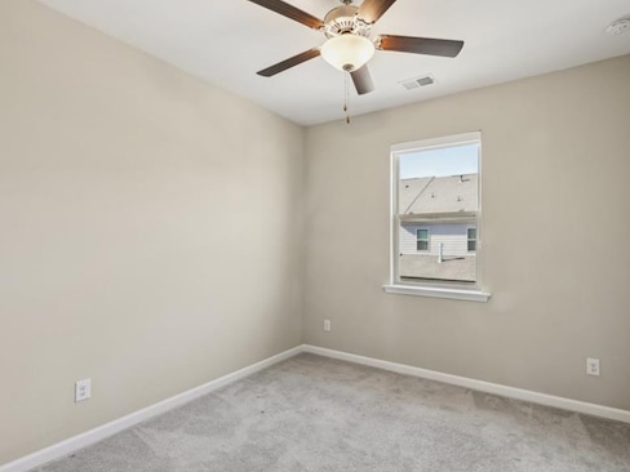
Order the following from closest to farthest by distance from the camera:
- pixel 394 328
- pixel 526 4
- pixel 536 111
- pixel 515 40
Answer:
1. pixel 526 4
2. pixel 515 40
3. pixel 536 111
4. pixel 394 328

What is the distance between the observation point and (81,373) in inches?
92.7

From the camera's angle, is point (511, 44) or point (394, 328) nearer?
point (511, 44)

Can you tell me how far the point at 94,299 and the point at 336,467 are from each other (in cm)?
187

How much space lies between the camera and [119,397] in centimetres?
253

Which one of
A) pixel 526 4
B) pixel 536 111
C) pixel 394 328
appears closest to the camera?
pixel 526 4

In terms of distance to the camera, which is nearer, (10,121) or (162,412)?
(10,121)

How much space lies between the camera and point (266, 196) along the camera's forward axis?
3.77 metres

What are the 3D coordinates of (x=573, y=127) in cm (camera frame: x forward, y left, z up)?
(262, -202, 85)

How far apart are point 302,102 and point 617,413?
12.1 ft

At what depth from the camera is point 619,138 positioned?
2.43 m

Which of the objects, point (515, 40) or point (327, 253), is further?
point (327, 253)

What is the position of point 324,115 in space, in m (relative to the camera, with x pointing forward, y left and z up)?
(3.90, -0.12, 1.31)

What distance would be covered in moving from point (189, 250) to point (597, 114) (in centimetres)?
337

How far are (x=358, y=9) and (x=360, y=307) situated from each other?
2.79m

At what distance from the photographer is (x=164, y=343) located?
2826 millimetres

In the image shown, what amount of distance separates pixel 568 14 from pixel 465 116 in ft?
3.71

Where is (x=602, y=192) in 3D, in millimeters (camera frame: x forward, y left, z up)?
(2486, -2155, 322)

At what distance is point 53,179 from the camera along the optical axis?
2.27m

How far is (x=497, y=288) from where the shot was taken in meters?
2.93

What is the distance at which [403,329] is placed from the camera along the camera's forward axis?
3.45 meters

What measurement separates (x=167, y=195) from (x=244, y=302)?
1.25 meters

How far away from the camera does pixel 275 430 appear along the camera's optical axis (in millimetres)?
2434
